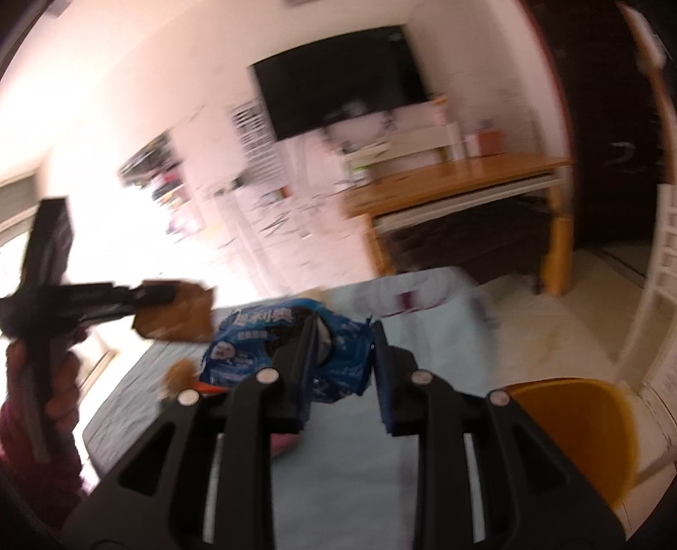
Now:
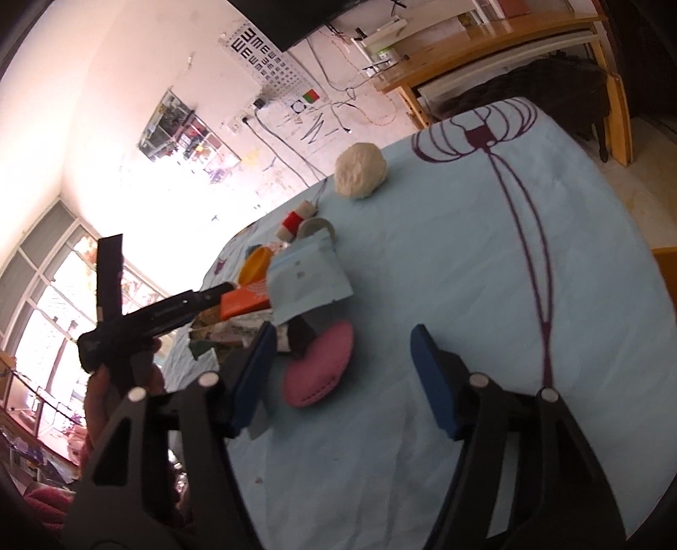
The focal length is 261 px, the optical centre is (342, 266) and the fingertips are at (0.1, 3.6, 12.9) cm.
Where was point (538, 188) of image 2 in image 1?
[436, 350]
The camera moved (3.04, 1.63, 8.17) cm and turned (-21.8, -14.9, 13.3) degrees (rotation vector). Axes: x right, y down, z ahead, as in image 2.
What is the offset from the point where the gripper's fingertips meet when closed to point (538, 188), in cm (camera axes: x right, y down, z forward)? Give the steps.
Match in image 1: (436, 350)
Lens distortion: too large to triangulate
Depth by eye ≈ 12.3 cm
Right of the camera ≈ 12.2 cm
Down from the camera ≈ -4.8 cm
Offset = (right, down, depth) − fingertips = (12.2, -4.8, 12.3) − (0.1, 3.6, 12.9) = (12.1, -8.4, -0.6) cm
If I closed now, would that point be between the fingertips? no
